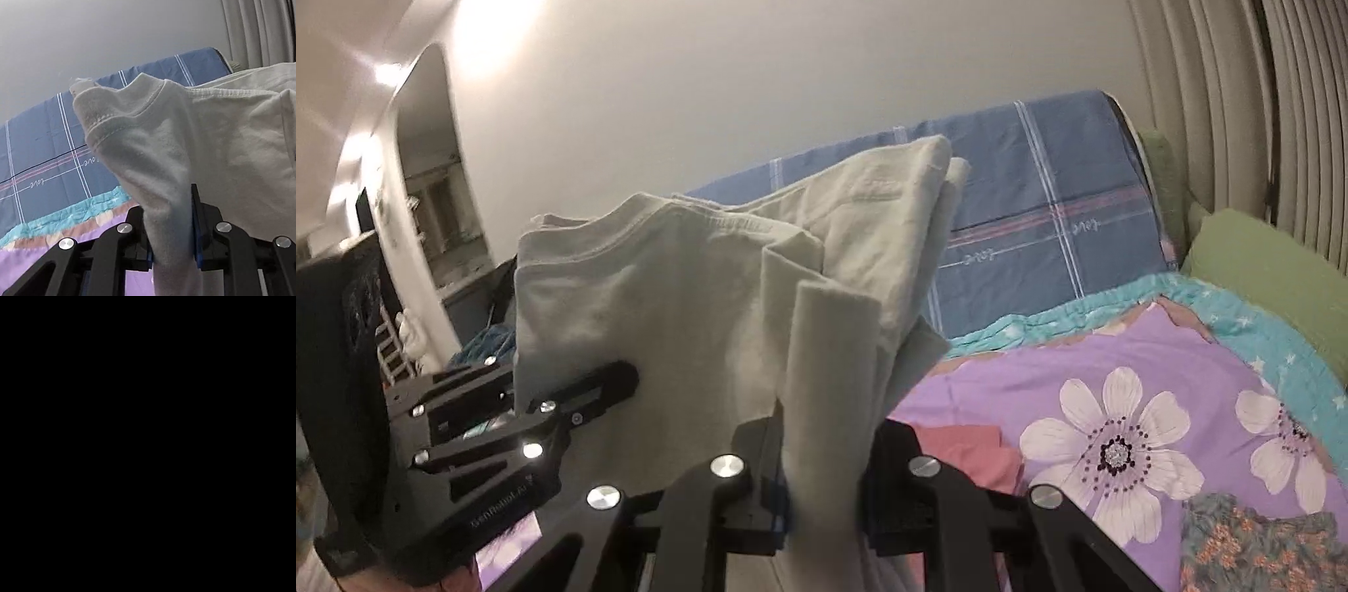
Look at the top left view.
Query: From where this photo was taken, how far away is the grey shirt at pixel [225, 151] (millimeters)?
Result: 141
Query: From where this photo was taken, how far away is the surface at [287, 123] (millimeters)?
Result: 125
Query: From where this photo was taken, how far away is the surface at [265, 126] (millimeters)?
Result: 134
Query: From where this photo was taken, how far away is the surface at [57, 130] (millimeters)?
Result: 767
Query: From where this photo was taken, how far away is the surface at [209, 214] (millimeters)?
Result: 88
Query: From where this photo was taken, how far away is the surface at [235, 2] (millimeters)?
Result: 959
